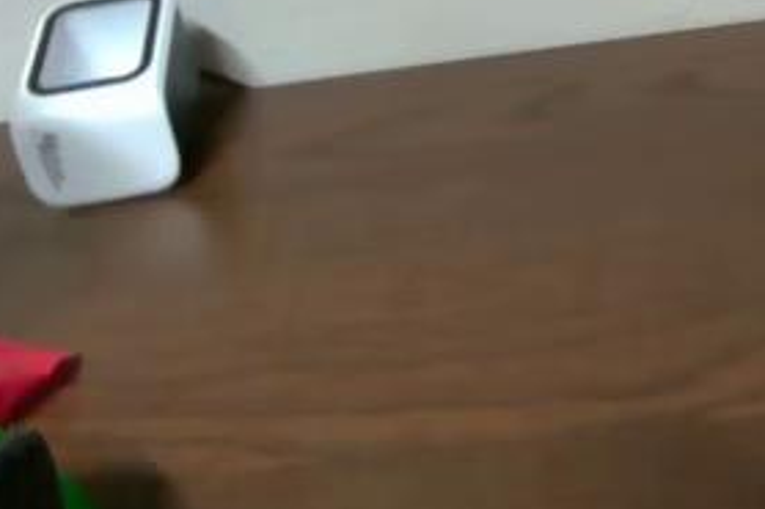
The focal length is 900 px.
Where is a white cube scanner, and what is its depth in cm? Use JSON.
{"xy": [108, 81], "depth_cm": 49.3}
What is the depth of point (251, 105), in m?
0.60
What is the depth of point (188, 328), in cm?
40.0
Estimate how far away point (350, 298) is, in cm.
40.2
